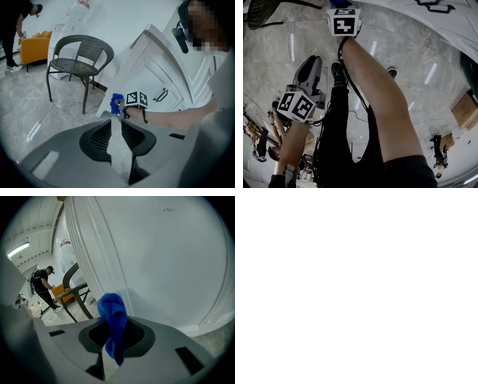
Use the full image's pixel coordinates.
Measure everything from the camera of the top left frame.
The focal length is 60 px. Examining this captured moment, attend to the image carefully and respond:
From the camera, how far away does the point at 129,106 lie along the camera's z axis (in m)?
0.23

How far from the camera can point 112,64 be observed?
735mm

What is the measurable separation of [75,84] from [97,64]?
1.541 feet

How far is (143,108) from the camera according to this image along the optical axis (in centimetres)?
20.5

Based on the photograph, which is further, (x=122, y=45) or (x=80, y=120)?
(x=122, y=45)

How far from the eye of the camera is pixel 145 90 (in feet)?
1.14

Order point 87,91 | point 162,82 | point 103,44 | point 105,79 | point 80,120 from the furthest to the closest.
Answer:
point 105,79, point 103,44, point 80,120, point 87,91, point 162,82

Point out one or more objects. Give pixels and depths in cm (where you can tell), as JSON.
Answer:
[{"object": "yellow sofa", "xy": [34, 45]}, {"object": "dark wicker chair", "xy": [79, 64], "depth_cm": 43.3}, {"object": "blue cloth", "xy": [115, 108], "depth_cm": 34.6}]

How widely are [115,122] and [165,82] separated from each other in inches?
24.26

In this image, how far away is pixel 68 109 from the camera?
0.44 m

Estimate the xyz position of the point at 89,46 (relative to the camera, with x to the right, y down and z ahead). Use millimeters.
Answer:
(-325, -548, 499)

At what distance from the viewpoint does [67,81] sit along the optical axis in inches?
27.05

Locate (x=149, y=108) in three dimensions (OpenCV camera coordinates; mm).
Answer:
(281, 142, 438)

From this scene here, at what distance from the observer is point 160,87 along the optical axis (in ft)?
1.06

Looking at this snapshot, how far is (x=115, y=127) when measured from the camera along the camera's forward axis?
0.55 m

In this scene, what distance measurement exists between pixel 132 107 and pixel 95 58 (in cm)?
67.3

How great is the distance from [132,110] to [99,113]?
406 millimetres
